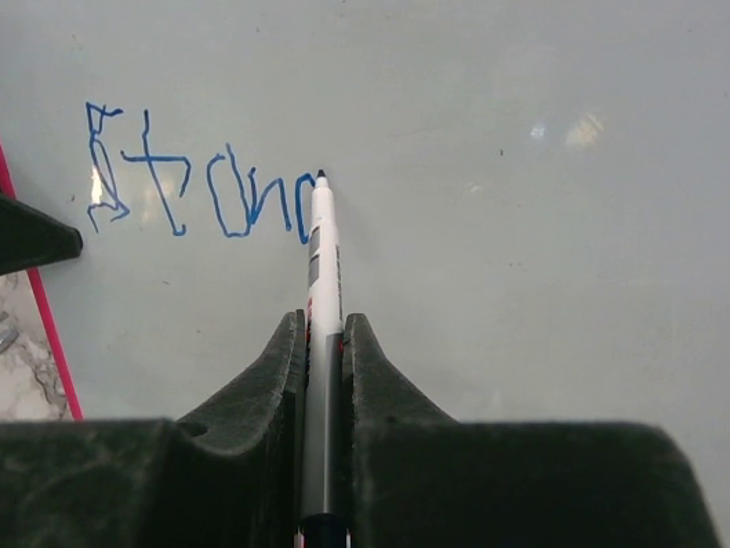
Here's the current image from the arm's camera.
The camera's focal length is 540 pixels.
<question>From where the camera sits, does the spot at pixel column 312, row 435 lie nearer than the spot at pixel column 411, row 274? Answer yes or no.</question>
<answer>Yes</answer>
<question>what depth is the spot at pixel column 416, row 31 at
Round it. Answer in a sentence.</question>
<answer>It's about 18 centimetres away.</answer>
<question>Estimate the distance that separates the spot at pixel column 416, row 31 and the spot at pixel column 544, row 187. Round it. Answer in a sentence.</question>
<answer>It's about 7 centimetres.</answer>
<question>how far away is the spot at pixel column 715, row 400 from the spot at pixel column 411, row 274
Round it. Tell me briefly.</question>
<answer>Looks like 14 centimetres.</answer>
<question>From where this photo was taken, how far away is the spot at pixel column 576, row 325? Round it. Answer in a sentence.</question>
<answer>Its depth is about 22 centimetres.</answer>
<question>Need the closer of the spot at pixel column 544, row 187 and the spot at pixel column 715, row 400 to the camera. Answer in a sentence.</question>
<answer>The spot at pixel column 544, row 187 is closer.</answer>
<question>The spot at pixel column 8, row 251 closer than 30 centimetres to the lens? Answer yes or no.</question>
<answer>Yes</answer>
